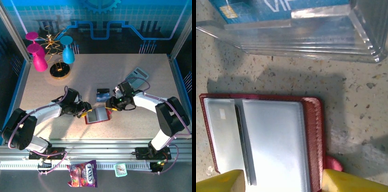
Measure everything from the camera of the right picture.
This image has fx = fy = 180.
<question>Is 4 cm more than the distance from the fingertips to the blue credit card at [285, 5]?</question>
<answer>No.</answer>
